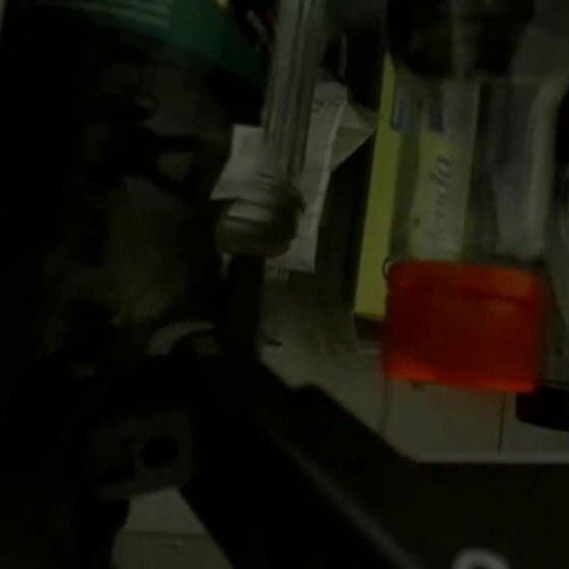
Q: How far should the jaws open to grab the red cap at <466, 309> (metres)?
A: 0.030 metres
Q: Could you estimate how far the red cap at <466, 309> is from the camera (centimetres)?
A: 14.0 centimetres
